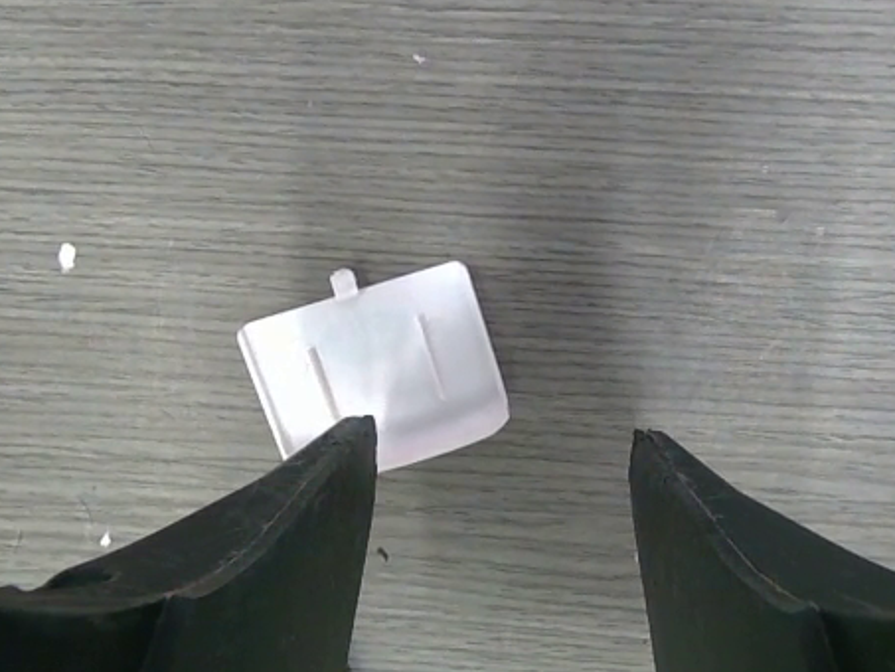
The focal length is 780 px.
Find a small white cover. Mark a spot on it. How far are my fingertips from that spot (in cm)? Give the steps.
Where the fingertips would meet: pixel (500, 444), depth ≈ 14.9 cm
Small white cover: pixel (372, 392), depth ≈ 15.9 cm
Forward = object depth - fingertip depth = 15.9 - 14.9 = 1.0 cm
Right of the fingertips ≈ -2.6 cm
Down from the fingertips ≈ -0.9 cm
Straight-line distance = √(forward² + right² + down²) = √(1.0² + (-2.6)² + (-0.9)²) = 2.9 cm
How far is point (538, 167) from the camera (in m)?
0.149
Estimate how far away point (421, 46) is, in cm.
14.5
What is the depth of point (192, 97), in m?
0.149
